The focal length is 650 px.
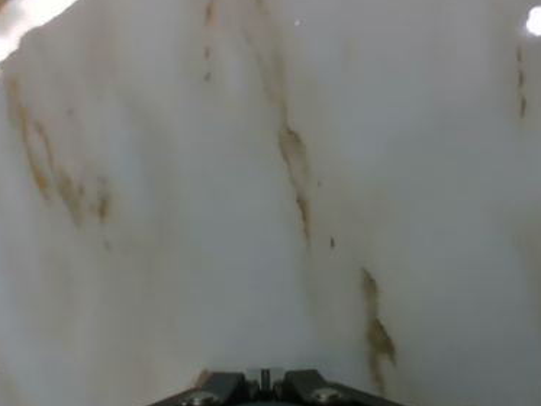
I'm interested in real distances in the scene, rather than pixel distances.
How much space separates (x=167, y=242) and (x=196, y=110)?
0.189ft

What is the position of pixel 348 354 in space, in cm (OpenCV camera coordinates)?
(3.3, 6.4, 27.5)

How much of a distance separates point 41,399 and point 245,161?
0.444 feet

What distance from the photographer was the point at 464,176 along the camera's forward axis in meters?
0.270

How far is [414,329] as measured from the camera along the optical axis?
0.273 metres

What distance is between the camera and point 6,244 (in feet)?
0.934

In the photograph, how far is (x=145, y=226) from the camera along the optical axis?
28.0cm

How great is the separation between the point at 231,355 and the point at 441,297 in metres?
0.092

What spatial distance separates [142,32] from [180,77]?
0.082 ft

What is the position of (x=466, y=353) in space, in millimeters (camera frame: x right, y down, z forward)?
(81, 62, 272)

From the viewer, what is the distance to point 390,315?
27.3 cm

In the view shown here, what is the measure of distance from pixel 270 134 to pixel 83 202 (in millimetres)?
86

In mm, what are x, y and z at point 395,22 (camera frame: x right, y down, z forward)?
(52, -75, 271)

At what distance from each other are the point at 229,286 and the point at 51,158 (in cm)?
9.4

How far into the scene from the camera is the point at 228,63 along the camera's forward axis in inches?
10.88

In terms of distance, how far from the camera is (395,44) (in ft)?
0.891

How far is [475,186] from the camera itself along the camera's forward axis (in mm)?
270

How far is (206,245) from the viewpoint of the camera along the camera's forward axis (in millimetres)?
278
